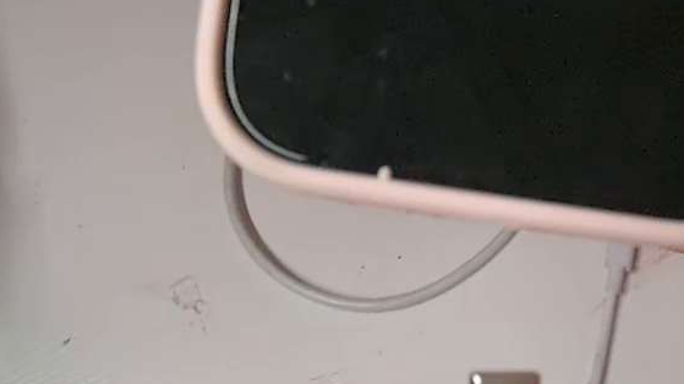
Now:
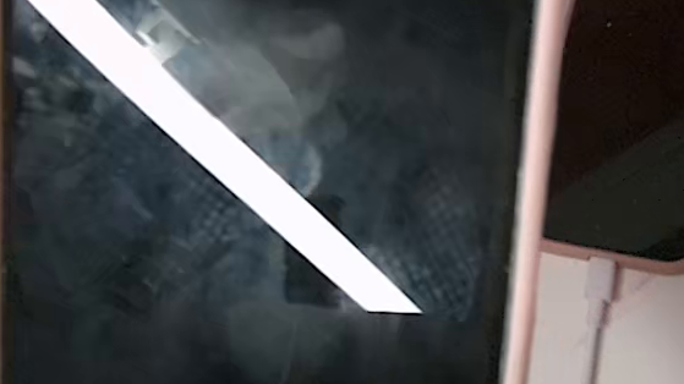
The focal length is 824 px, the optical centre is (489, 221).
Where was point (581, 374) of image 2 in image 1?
[599, 338]
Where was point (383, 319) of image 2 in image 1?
moved
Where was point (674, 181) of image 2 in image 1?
out of view
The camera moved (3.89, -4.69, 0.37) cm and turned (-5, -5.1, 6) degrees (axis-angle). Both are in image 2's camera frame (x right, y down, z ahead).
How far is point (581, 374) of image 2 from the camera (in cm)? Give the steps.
Same point in image 1: (599, 338)
Lens distortion: small, but non-square pixels can throw off triangulation
Depth by eye ~ 31.6 cm
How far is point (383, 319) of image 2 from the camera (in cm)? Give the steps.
Same point in image 1: it moved, so can't triangulate
Depth by eye ~ 10.1 cm
